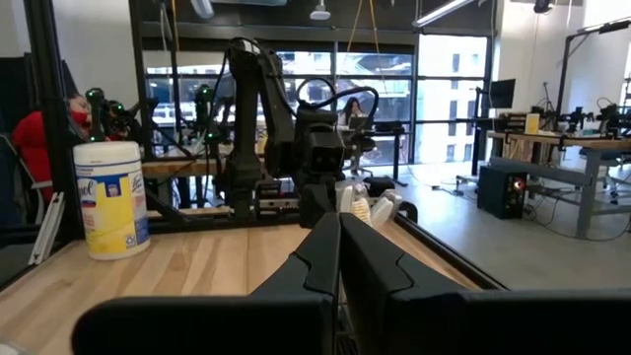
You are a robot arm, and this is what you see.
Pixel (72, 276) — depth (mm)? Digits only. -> 528
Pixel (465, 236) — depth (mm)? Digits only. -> 2651
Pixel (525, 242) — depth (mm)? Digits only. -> 2543
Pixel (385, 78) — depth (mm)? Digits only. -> 4903
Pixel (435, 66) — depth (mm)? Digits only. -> 4940
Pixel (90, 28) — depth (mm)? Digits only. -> 3140
